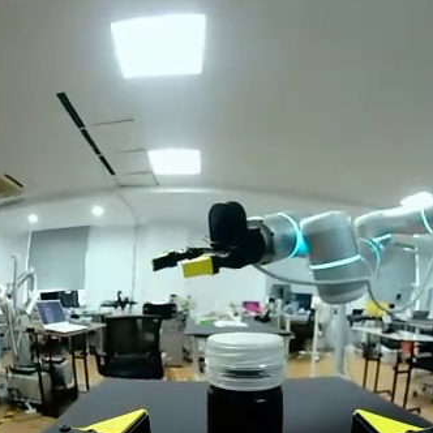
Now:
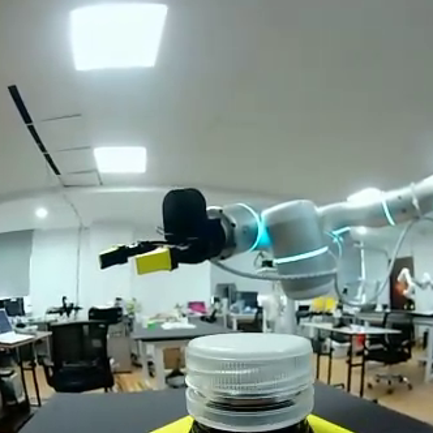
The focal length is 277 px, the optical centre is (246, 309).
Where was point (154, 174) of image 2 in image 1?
[209, 175]
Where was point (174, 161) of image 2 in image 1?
[228, 163]
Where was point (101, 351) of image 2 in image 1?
[153, 344]
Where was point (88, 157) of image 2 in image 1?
[142, 159]
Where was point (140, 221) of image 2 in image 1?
[196, 220]
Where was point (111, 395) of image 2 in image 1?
[158, 383]
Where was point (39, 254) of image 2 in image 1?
[95, 250]
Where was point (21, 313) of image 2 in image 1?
[75, 305]
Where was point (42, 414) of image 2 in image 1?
[92, 394]
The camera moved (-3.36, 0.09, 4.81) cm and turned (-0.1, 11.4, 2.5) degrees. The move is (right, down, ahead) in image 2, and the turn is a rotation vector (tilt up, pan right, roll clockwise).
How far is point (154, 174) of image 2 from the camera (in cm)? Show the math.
Match in image 1: (209, 175)
Lens distortion: too large to triangulate
Depth ≈ 245.8 cm
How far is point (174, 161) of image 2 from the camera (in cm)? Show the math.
Match in image 1: (228, 163)
Lens distortion: too large to triangulate
Depth ≈ 225.4 cm
